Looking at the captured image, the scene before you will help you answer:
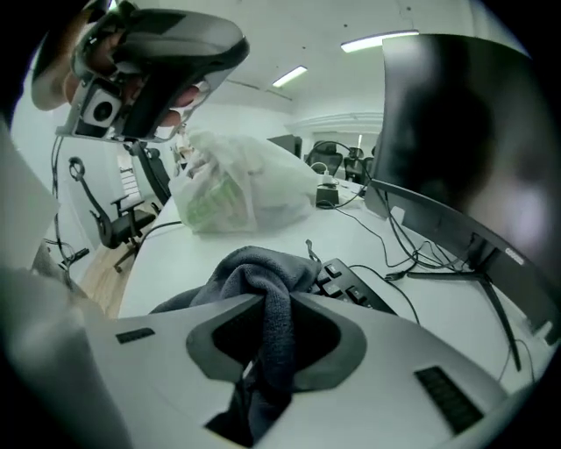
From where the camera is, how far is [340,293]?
5.13 inches

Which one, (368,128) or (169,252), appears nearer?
(169,252)

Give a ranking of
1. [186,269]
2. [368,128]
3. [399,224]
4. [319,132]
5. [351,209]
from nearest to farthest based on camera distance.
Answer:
[186,269]
[399,224]
[351,209]
[368,128]
[319,132]

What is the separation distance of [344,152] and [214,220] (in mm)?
3896

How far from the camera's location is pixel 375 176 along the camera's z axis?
22.8cm

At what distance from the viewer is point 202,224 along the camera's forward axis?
219 mm

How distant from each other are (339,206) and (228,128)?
4.120 meters

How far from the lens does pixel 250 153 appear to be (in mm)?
199

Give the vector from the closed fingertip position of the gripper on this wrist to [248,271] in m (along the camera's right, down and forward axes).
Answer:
(-0.019, -0.017, -0.006)

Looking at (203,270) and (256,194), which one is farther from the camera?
(256,194)

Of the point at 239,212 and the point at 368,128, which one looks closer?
the point at 239,212

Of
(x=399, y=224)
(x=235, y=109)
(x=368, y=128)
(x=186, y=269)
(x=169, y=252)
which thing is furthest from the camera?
(x=235, y=109)

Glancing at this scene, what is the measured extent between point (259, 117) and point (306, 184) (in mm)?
4488

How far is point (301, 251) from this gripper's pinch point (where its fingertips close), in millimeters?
118

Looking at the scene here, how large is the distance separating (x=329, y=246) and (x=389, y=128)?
0.260m

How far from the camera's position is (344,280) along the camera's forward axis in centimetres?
14.4

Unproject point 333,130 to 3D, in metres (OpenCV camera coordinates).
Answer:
(1.433, -2.657, 3.025)

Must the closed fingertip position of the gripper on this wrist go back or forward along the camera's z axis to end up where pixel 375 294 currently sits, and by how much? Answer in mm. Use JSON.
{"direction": "forward", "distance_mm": 25}

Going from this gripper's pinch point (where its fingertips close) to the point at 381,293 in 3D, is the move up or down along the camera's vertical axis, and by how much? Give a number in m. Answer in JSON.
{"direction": "down", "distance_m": 0.036}

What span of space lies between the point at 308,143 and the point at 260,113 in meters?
1.788

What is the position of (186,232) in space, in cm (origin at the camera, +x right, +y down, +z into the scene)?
(-19.7, 1.2, 24.0)

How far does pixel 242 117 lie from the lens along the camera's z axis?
310.5cm

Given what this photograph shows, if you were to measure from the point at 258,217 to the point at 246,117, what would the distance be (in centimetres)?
443.1

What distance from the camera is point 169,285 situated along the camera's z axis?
0.441 feet

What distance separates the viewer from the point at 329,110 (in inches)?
105.74

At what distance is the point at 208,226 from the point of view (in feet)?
0.735

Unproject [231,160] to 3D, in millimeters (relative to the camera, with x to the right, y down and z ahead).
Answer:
(-78, -105, 187)
